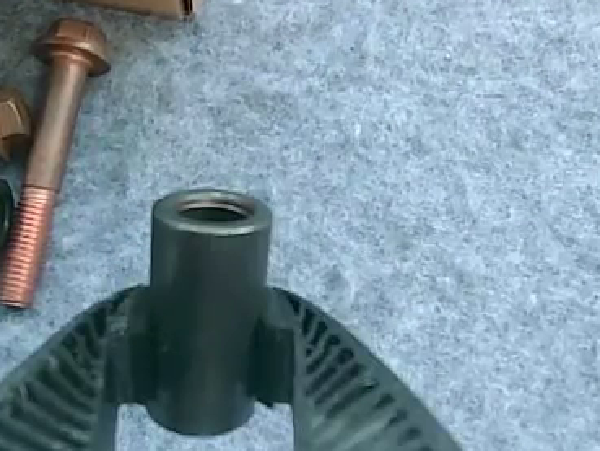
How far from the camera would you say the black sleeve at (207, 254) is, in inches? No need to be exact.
Depth: 4 in.
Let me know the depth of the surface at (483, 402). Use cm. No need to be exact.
Depth: 18 cm.
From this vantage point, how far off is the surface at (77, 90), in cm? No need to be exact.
Estimated at 19 cm.
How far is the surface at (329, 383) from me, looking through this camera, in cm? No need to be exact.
The depth is 10 cm.
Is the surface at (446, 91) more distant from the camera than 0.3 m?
no
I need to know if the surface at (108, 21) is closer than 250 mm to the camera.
yes
